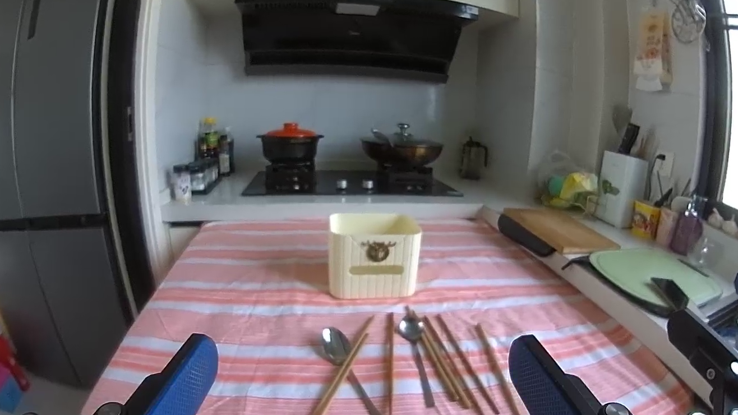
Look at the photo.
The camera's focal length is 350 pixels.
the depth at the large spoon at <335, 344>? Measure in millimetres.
Around 472 mm.

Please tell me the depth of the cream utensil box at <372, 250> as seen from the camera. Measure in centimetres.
Close to 59.4 cm.

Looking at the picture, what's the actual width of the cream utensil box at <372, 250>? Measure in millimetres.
Around 158 mm across.

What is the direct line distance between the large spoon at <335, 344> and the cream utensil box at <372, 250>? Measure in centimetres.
Estimated: 18.5 cm.

